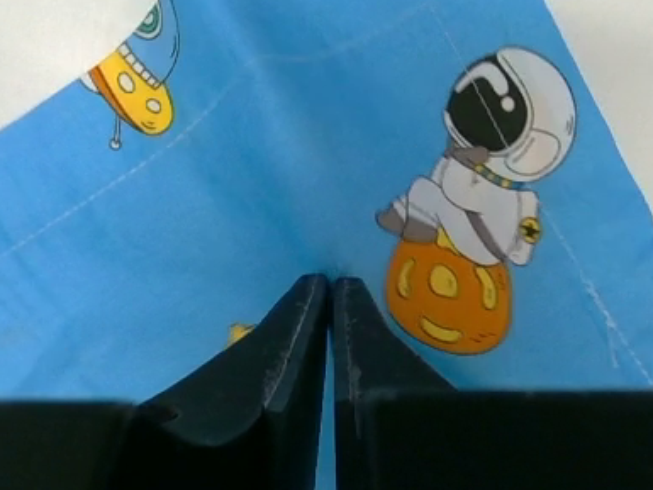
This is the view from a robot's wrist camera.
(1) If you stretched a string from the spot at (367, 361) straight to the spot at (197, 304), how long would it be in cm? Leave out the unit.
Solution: 9
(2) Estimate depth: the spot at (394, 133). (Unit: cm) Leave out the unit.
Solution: 17
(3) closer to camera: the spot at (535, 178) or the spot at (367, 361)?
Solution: spot at (367, 361)
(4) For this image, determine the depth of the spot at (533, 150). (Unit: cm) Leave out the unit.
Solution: 17
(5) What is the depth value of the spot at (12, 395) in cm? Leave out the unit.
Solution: 18
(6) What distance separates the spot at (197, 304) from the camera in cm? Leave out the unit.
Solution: 18
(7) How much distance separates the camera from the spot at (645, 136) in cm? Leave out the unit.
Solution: 17
